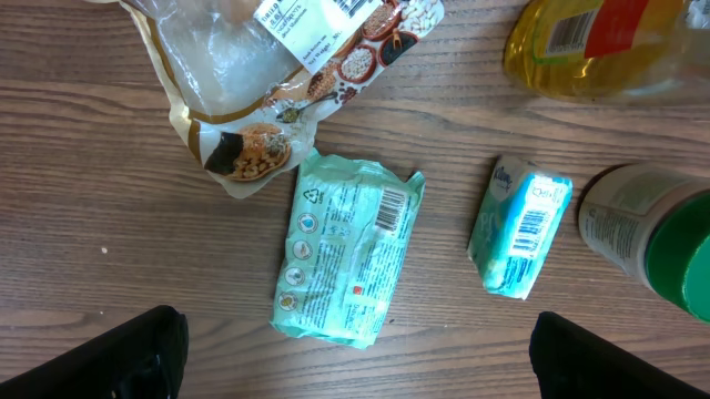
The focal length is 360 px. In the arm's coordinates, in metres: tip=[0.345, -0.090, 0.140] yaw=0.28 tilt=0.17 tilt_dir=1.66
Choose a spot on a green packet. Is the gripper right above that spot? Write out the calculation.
Green packet: pixel (356, 206)
Going straight down, the gripper lands at: (348, 196)
Offset right in the picture ≈ 0.006 m
Offset up in the picture ≈ -0.006 m
Picture right, in the arm's axes = (cos(yaw), sin(yaw)) = (cos(0.28), sin(0.28)) = (0.961, 0.276)
Picture up, in the arm's axes = (-sin(yaw), cos(yaw)) = (-0.276, 0.961)
Move = offset right × picture right + offset up × picture up = 0.006 × (0.961, 0.276) + (-0.006) × (-0.276, 0.961) = (0.007, -0.004) m
Target = tip + move = (0.345, -0.090) + (0.007, -0.004) = (0.352, -0.094) m
Distance to move = √(0.007² + (-0.004)²) = 0.008 m
Lined up (within 0.02 m)? 0.008 < 0.02, so yes
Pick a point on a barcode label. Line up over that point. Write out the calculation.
Barcode label: pixel (393, 203)
Going straight down, the gripper lands at: (348, 196)
Offset right in the picture ≈ 0.028 m
Offset up in the picture ≈ -0.004 m
Picture right, in the arm's axes = (cos(yaw), sin(yaw)) = (cos(0.28), sin(0.28)) = (0.961, 0.276)
Picture up, in the arm's axes = (-sin(yaw), cos(yaw)) = (-0.276, 0.961)
Move = offset right × picture right + offset up × picture up = 0.028 × (0.961, 0.276) + (-0.004) × (-0.276, 0.961) = (0.028, 0.004) m
Target = tip + move = (0.345, -0.090) + (0.028, 0.004) = (0.373, -0.086) m
Distance to move = √(0.028² + 0.004²) = 0.028 m
Already lined up (within 0.02 m)? 0.028 ≥ 0.02, so no
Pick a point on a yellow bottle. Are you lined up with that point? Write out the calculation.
Yellow bottle: pixel (617, 51)
Going straight down, the gripper lands at: (348, 196)
Offset right in the picture ≈ 0.095 m
Offset up in the picture ≈ 0.076 m
Picture right, in the arm's axes = (cos(yaw), sin(yaw)) = (cos(0.28), sin(0.28)) = (0.961, 0.276)
Picture up, in the arm's axes = (-sin(yaw), cos(yaw)) = (-0.276, 0.961)
Move = offset right × picture right + offset up × picture up = 0.095 × (0.961, 0.276) + 0.076 × (-0.276, 0.961) = (0.070, 0.099) m
Target = tip + move = (0.345, -0.090) + (0.070, 0.099) = (0.415, 0.009) m
Distance to move = √(0.070² + 0.099²) = 0.121 m
Lined up (within 0.02 m)? 0.121 ≥ 0.02, so no
